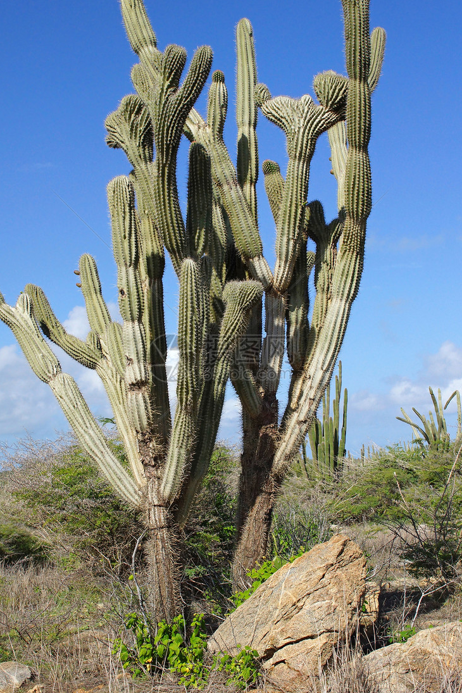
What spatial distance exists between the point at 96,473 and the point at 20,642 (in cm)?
257

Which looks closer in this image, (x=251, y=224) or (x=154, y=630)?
(x=154, y=630)

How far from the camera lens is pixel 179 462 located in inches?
179

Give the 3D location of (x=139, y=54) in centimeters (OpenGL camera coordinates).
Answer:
(-88, 281, -558)

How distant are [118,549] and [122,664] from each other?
2578 millimetres

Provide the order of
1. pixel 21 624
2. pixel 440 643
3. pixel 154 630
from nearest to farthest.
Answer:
pixel 440 643, pixel 154 630, pixel 21 624

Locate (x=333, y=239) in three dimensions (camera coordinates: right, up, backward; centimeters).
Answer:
(105, 109, -592)

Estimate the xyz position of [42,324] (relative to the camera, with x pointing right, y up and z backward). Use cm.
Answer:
(-189, 22, -573)

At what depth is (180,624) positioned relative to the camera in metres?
4.51

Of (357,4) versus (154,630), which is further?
(357,4)

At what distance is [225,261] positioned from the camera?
5852mm

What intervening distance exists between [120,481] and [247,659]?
1729 mm

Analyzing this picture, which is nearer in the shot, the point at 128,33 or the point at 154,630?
the point at 154,630

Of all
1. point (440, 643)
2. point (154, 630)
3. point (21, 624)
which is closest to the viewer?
point (440, 643)

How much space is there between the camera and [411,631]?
446 cm

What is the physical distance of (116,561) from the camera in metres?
6.77

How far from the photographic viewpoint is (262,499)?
536cm

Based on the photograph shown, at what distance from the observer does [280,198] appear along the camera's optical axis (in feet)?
20.3

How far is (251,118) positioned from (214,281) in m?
1.97

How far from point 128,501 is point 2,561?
3.87 meters

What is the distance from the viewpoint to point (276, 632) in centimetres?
396

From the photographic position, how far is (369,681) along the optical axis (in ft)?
11.3

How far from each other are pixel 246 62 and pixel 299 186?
1.80 m
